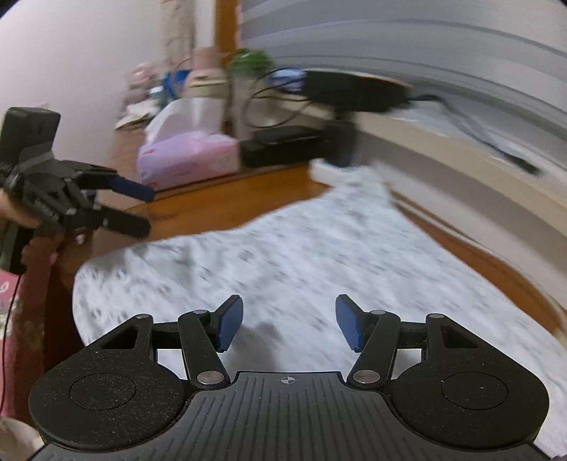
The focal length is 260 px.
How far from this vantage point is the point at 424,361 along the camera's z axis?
61 mm

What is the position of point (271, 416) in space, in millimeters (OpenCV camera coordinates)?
(-4, 36, 46)

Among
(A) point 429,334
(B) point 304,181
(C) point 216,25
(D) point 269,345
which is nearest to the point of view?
(A) point 429,334

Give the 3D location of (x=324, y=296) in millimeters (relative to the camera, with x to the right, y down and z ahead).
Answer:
(27, 45, 210)

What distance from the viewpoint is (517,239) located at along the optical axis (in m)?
0.23

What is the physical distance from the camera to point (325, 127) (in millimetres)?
363

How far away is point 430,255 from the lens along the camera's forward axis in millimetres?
252

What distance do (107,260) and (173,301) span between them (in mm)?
90

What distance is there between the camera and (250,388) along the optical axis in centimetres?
5.5

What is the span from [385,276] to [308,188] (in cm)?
20.5

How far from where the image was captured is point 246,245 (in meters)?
0.26

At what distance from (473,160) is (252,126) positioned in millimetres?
416

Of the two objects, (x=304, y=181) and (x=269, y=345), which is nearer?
(x=269, y=345)

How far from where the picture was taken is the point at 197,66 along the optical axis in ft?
2.04

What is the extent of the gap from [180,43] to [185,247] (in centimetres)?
126.5

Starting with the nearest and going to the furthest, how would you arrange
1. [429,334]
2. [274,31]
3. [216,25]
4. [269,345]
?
[429,334]
[269,345]
[274,31]
[216,25]

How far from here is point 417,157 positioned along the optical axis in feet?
1.05

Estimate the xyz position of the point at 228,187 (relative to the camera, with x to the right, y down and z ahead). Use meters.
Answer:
(-0.091, -0.077, 0.390)

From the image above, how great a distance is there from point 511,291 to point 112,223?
1.350 ft

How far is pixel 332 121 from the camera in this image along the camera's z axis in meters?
0.36

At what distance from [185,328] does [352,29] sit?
55.2 centimetres

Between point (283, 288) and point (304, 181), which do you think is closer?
point (283, 288)

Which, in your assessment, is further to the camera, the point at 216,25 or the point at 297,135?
the point at 216,25
